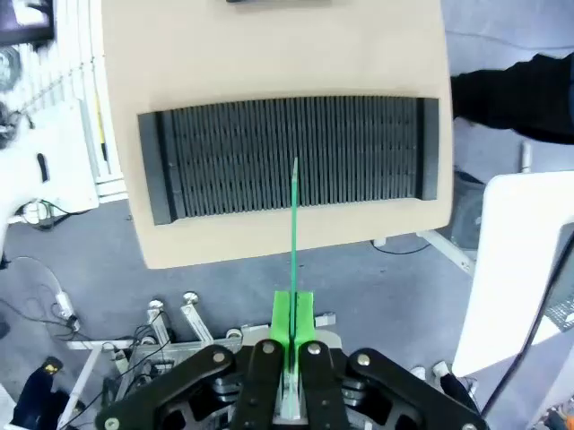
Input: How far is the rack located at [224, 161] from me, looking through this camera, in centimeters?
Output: 48.7 centimeters.
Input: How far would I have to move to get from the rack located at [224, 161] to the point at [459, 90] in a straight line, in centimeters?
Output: 111.9 centimeters.
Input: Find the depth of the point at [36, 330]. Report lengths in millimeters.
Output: 1562 millimeters.
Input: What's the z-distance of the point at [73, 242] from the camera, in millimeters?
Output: 1410 millimeters.
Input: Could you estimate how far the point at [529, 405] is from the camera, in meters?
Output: 2.625 meters.
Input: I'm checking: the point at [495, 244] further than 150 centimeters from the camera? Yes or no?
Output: No.
